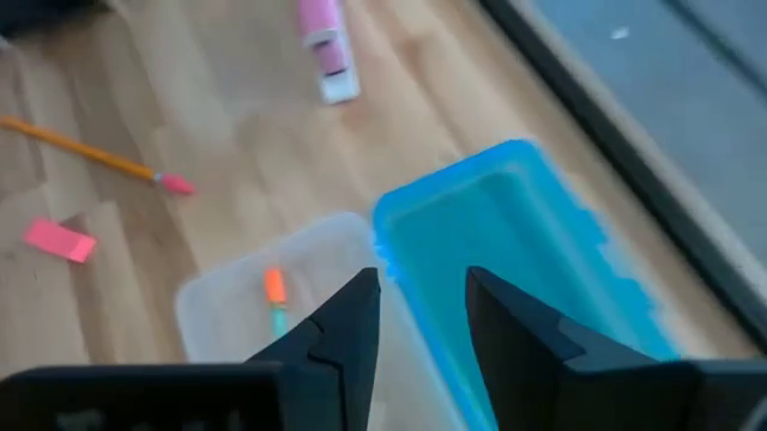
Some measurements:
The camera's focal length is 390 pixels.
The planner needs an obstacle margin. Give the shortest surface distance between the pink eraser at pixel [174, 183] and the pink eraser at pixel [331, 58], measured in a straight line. Around 13.6 centimetres.
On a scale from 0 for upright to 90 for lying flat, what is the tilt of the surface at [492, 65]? Around 90 degrees.
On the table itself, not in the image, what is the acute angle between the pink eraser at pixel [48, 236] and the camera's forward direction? Around 66 degrees.
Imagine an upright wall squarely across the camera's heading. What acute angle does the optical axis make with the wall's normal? Around 70 degrees.
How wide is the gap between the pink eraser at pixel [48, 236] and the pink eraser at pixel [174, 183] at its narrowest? Around 6.3 centimetres.
